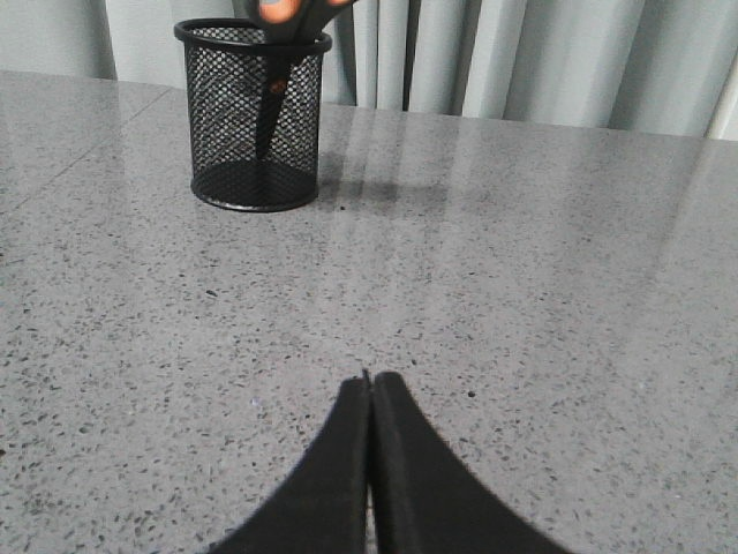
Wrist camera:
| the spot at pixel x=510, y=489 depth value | 18.5cm |
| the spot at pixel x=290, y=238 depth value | 31.8cm |
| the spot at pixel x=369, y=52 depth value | 57.5cm |
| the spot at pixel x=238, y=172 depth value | 32.9cm |
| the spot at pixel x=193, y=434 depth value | 19.1cm |
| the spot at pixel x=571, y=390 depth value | 23.0cm |
